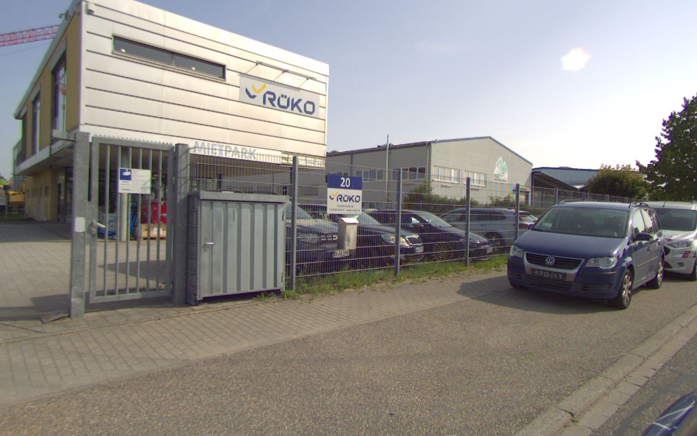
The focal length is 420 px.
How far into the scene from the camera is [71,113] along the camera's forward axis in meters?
13.8

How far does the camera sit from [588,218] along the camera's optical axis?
8.60 meters

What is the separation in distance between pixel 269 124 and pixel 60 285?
11.8 m

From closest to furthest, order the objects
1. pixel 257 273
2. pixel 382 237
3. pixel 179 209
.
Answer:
pixel 179 209, pixel 257 273, pixel 382 237

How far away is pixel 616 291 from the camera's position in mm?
6451

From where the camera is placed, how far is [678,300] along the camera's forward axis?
293 inches

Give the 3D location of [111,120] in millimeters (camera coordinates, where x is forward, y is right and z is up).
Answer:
(13319, -7713, 3055)

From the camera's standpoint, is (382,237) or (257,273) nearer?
(257,273)

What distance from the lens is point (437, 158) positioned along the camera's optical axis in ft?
123

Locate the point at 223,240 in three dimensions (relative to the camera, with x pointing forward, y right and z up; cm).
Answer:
(570, -173, -30)

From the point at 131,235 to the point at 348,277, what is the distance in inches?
146

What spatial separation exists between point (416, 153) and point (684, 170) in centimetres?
2441

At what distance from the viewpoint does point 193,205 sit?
557 cm

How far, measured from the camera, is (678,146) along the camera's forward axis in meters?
15.3

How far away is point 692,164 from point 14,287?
18755 millimetres

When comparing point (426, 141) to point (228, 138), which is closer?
point (228, 138)

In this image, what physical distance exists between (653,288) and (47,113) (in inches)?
882

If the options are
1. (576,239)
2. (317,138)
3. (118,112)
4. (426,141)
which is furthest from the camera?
(426,141)

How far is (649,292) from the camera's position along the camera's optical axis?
792 centimetres

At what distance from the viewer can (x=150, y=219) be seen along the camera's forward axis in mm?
5340

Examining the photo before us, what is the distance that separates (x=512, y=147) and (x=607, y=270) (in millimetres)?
43551

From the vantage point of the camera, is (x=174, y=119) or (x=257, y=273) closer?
(x=257, y=273)

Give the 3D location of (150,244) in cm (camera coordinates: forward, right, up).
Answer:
(535, -258, -34)
